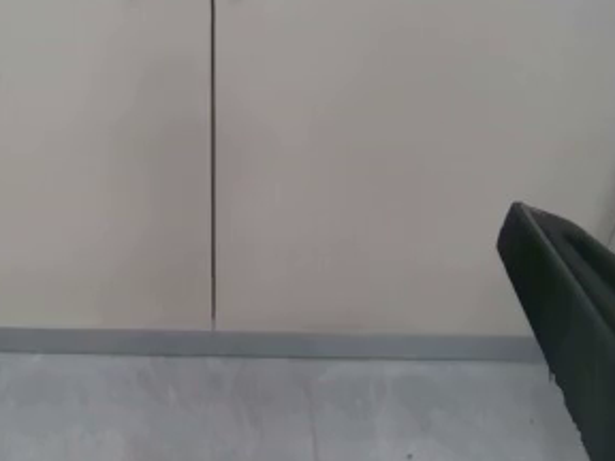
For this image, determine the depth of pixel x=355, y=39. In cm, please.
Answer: Around 63.1 cm
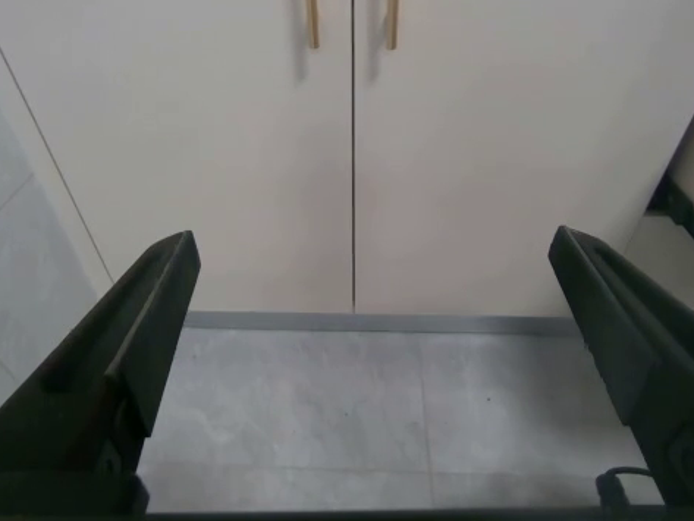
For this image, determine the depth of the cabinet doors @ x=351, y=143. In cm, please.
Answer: Around 64.7 cm
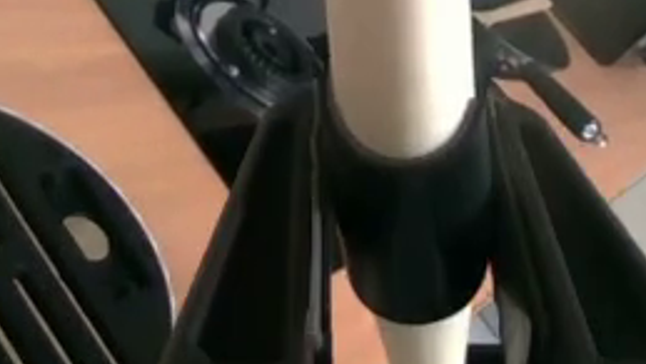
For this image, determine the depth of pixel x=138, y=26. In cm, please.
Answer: Around 69.6 cm
